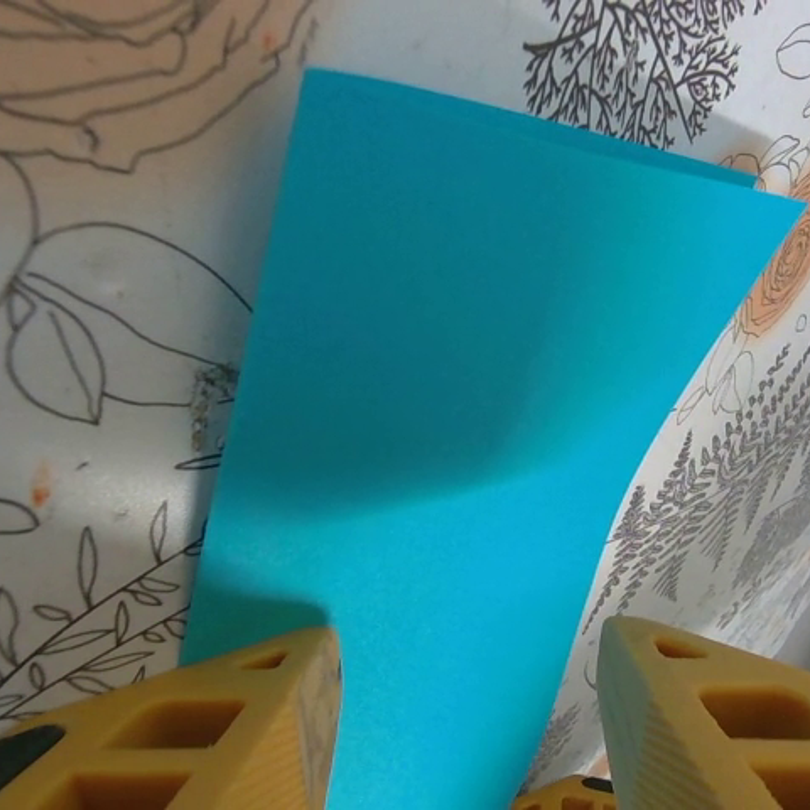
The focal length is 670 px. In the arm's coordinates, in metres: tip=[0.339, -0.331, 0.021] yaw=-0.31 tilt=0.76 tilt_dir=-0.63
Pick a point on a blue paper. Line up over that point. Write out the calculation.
Blue paper: pixel (496, 294)
Where the gripper would land: (410, 597)
Offset right in the image ≈ 0.016 m
Offset up in the image ≈ 0.046 m
Image right, in the arm's axes = (cos(yaw), sin(yaw)) = (cos(-0.31), sin(-0.31)) = (0.952, -0.305)
Image up, in the arm's axes = (-sin(yaw), cos(yaw)) = (0.305, 0.952)
Move = offset right · image right + offset up · image up = 0.016 · (0.952, -0.305) + 0.046 · (0.305, 0.952) = (0.029, 0.039) m
Target = tip + move = (0.339, -0.331) + (0.029, 0.039) = (0.368, -0.292) m
Distance to move = √(0.029² + 0.039²) = 0.049 m
Lined up already (within 0.02 m)? 0.049 ≥ 0.02, so no
